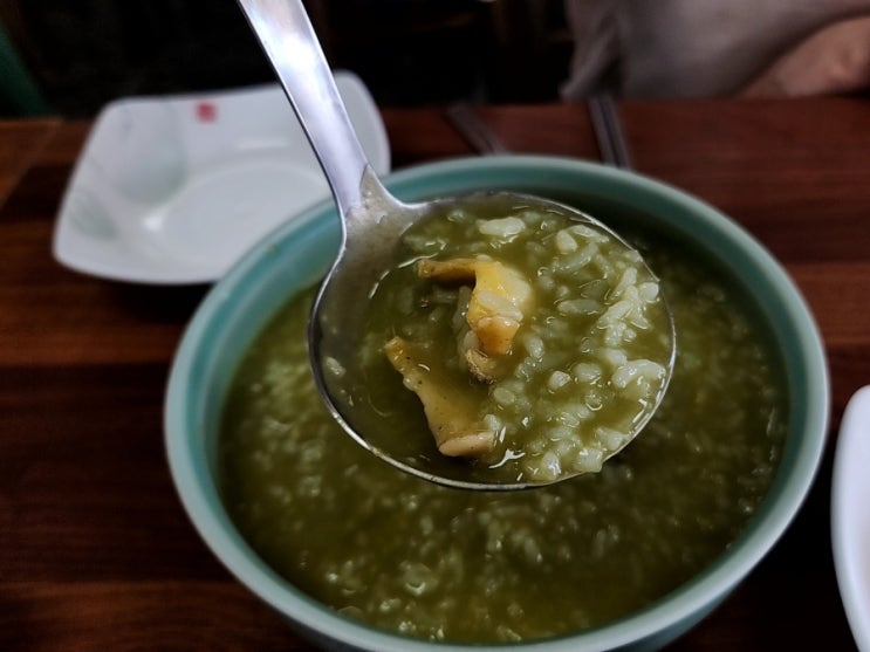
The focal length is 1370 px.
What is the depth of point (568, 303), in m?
0.354
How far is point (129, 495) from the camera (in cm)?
38.7
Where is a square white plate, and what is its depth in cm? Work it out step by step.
Location: (196, 182)
Edges: (55, 235), (378, 114)
Size in the image = √((378 - 55)² + (235 - 114)²) = 345 px
Actual size ≈ 13.3 cm
Depth = focal length × actual size / size in the image = 1370 × 13.3 / 345 = 52.8 cm
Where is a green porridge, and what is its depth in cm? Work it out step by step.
Location: (523, 533)
Edges: (238, 523), (776, 453)
Size in the image = √((776 - 238)² + (523 - 453)²) = 543 px
Actual size ≈ 14.0 cm
Depth = focal length × actual size / size in the image = 1370 × 14.0 / 543 = 35.3 cm
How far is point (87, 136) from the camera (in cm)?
52.2
